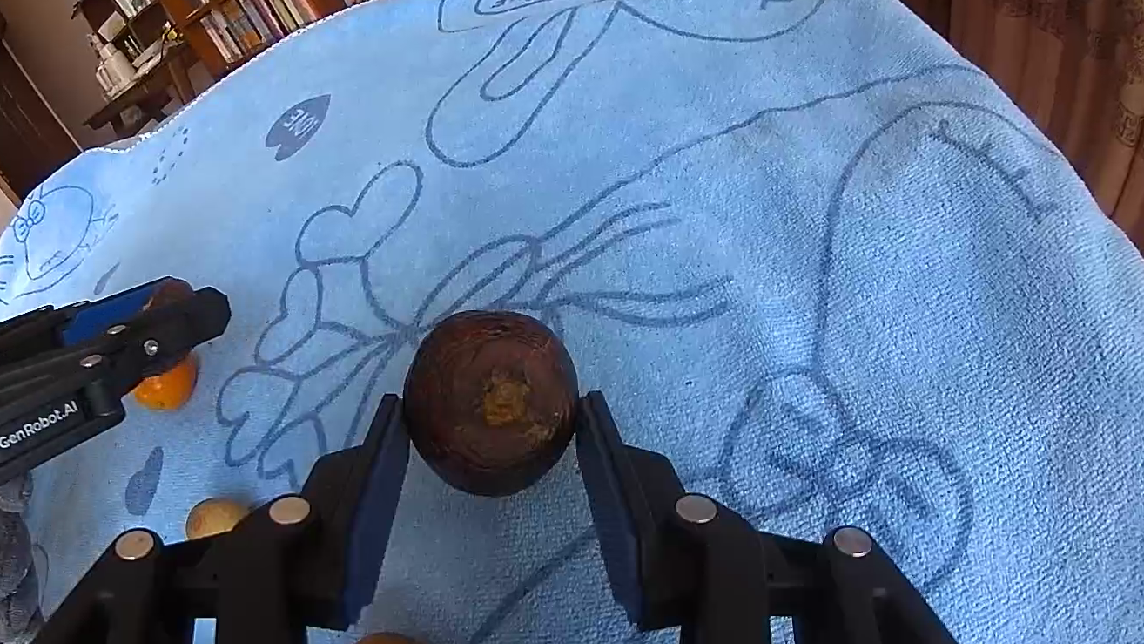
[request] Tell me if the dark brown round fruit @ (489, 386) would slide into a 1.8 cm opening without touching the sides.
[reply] no
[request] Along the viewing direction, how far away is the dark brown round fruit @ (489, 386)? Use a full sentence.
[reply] The dark brown round fruit @ (489, 386) is at a depth of 11.3 cm.
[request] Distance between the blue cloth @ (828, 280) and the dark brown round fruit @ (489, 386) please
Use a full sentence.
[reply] The real-world distance between the blue cloth @ (828, 280) and the dark brown round fruit @ (489, 386) is approximately 10.6 cm.
